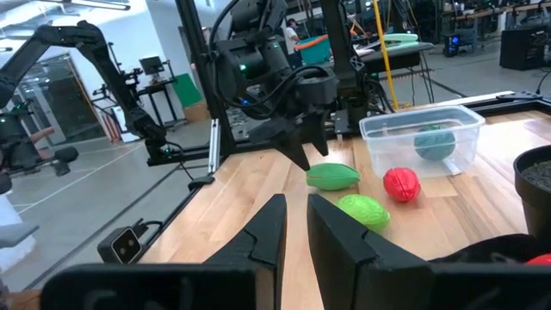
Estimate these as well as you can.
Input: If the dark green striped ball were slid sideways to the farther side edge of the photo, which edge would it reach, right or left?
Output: Left
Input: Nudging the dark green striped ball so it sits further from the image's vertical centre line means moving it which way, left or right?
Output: Right
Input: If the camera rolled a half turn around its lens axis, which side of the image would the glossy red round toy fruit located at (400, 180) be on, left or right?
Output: Left
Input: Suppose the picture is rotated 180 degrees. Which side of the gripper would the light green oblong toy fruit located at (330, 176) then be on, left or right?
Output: Left
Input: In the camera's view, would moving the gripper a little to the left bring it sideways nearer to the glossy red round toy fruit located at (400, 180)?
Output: No
